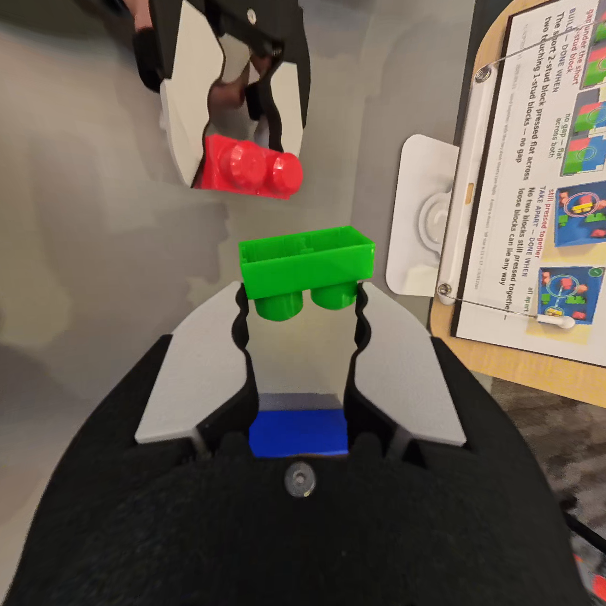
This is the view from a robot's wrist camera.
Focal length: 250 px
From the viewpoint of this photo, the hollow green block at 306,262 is 11.6 cm away.
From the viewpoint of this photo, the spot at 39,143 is 23.5 cm away.
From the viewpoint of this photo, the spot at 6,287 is 24.2 cm away.
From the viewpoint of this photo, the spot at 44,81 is 23.0 cm away.
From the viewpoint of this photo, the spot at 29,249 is 24.4 cm away.
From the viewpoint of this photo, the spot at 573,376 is 20.8 cm away.
